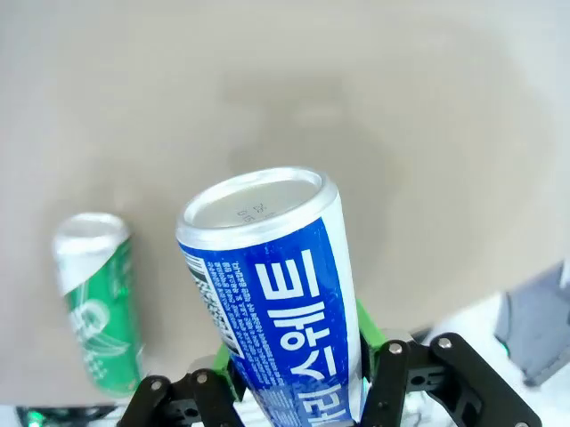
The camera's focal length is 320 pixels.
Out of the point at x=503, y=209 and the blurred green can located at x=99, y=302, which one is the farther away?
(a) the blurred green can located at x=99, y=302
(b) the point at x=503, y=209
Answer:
(b) the point at x=503, y=209
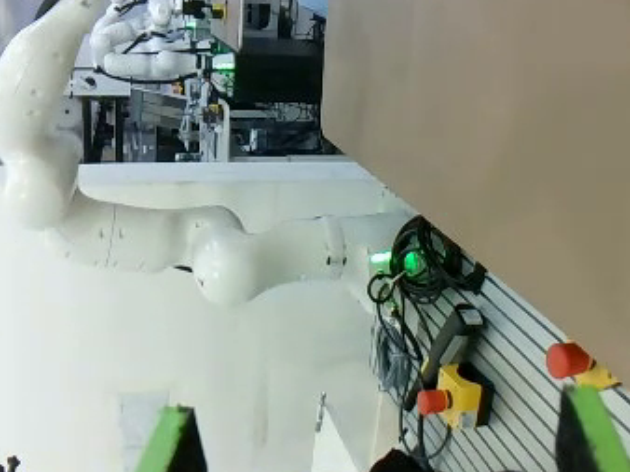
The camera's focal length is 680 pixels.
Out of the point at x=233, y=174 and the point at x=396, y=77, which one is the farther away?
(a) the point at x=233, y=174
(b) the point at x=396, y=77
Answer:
(a) the point at x=233, y=174
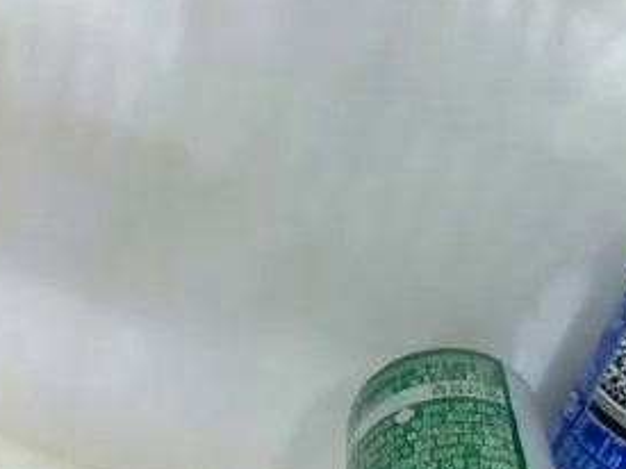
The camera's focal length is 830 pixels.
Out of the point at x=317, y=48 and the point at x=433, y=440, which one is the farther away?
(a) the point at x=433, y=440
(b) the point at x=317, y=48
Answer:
(b) the point at x=317, y=48
